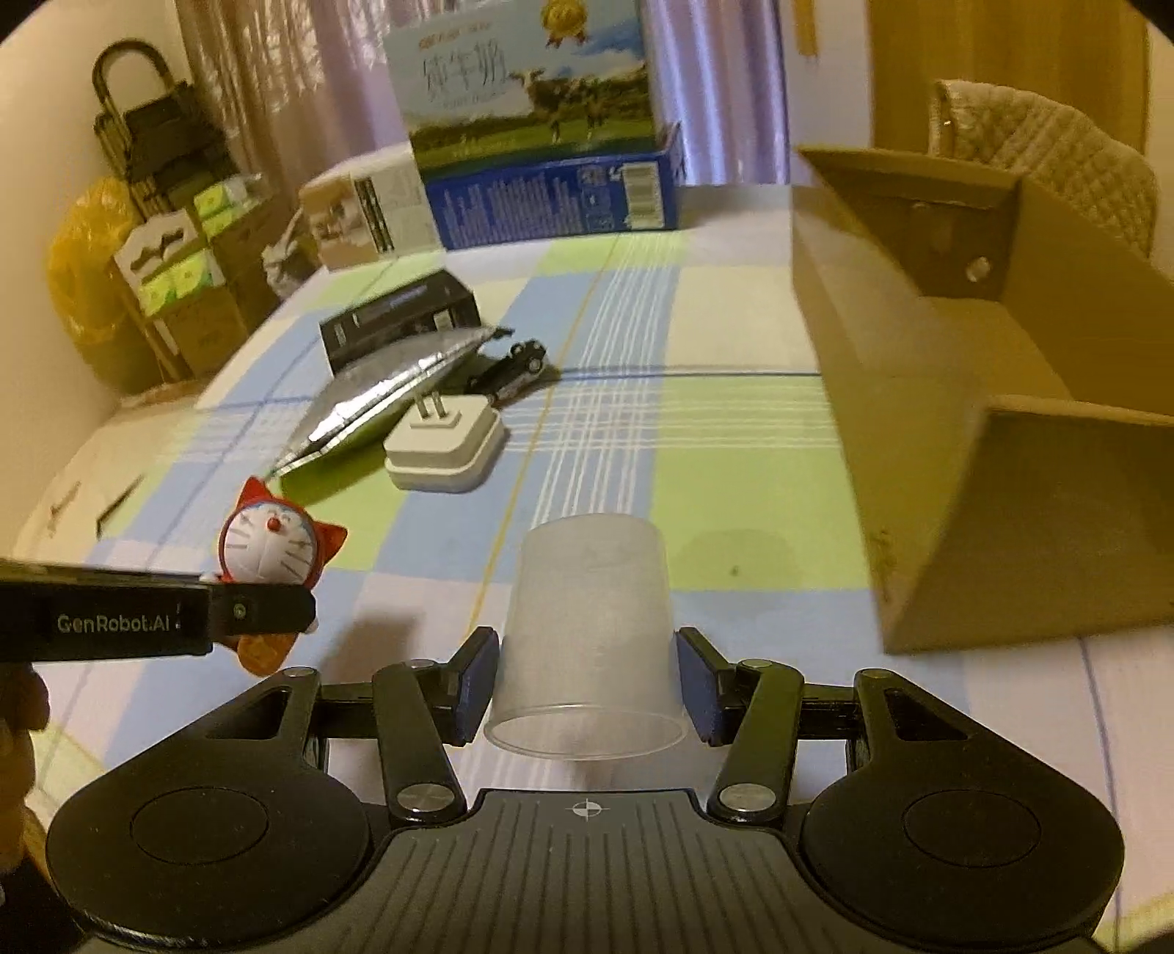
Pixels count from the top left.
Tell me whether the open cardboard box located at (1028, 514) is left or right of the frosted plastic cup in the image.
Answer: Right.
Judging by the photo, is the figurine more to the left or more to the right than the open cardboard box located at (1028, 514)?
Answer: Left.
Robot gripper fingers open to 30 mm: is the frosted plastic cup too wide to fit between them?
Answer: Yes.
